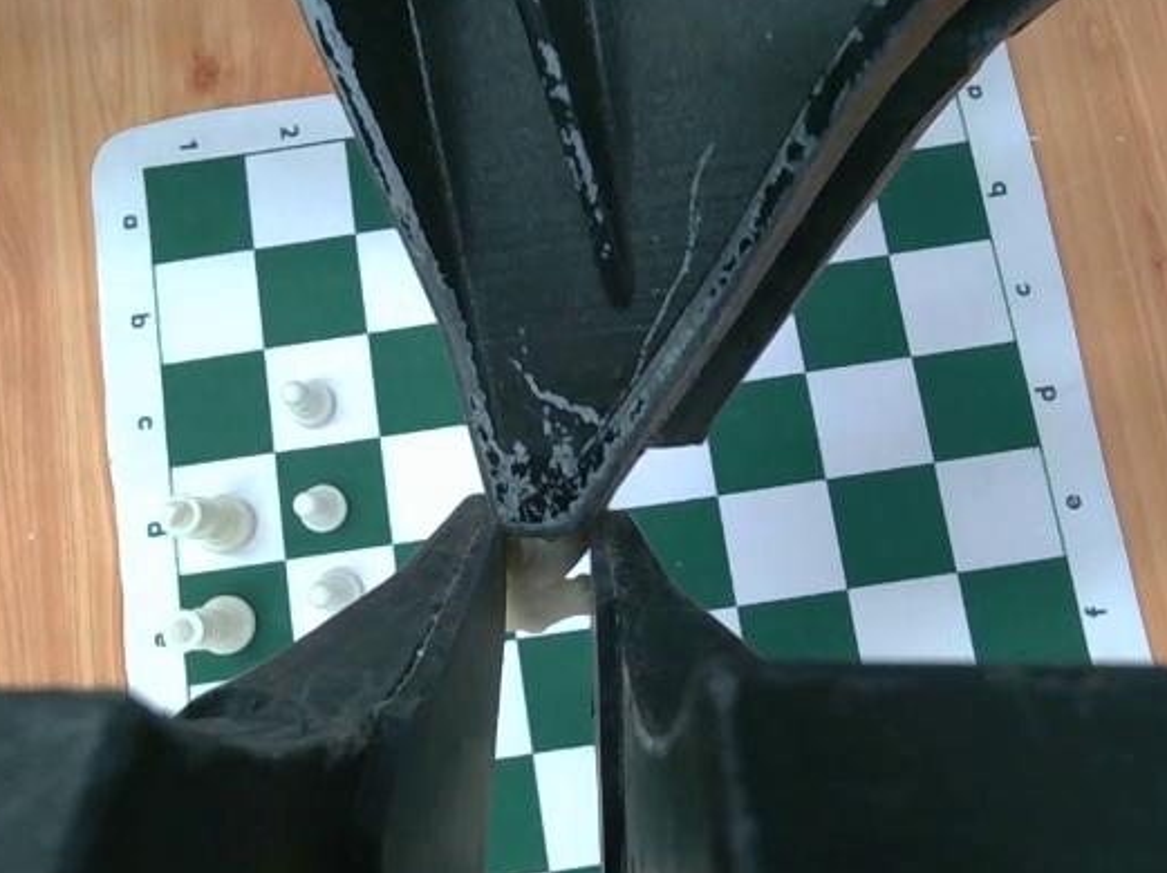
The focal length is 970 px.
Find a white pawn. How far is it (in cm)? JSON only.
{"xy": [209, 520], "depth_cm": 31.6}
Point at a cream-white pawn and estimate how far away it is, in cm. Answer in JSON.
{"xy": [321, 502], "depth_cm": 32.2}
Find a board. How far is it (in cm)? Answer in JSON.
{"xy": [883, 520], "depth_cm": 32.2}
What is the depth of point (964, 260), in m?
0.34
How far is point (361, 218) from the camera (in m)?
0.34
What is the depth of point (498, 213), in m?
0.11
